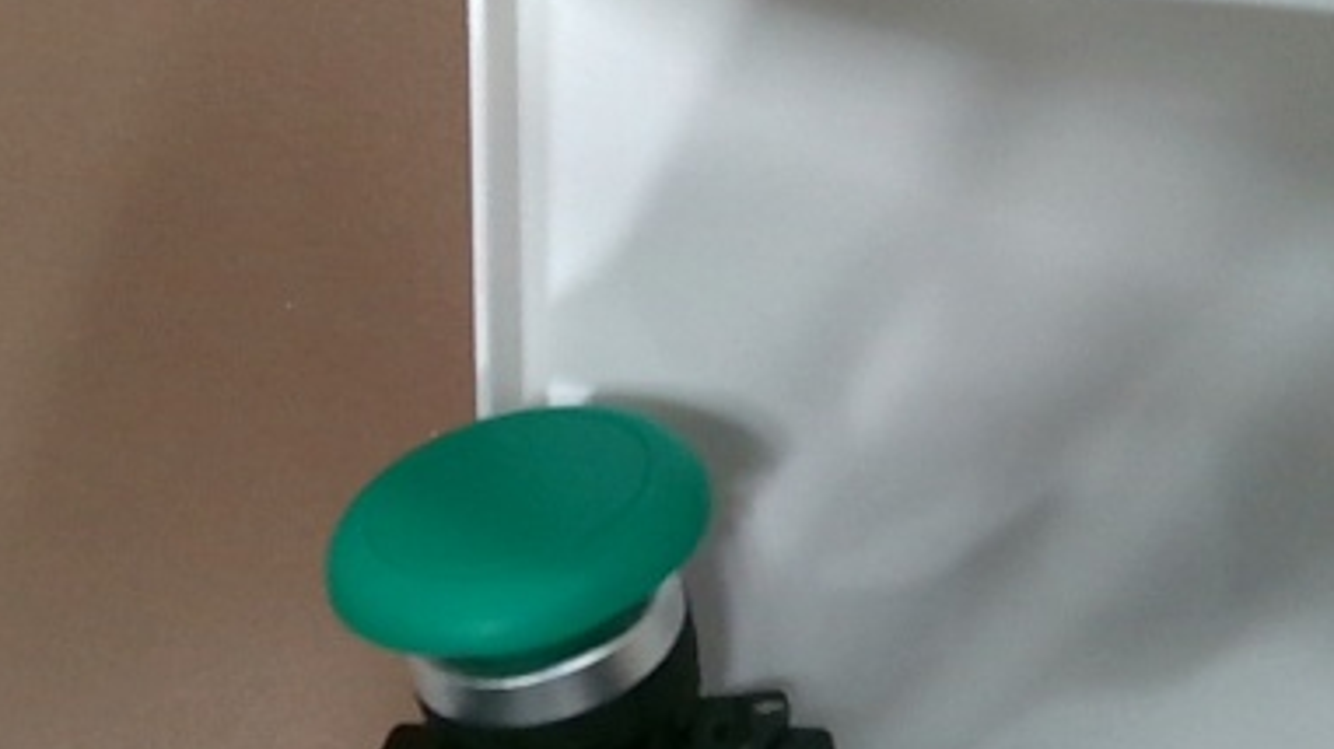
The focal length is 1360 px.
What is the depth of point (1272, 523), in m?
0.211
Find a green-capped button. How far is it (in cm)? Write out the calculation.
Position in the image: (523, 537)
Edge pixels: (349, 625), (690, 454)
Size in the image = sqrt((690 - 349)**2 + (625 - 454)**2) = 381 px
Real size ~ 3.7 cm
Depth = focal length * real size / size in the image = 1360 * 3.7 / 381 = 13.2 cm
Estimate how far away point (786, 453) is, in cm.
22.4
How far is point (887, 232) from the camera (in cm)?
20.8
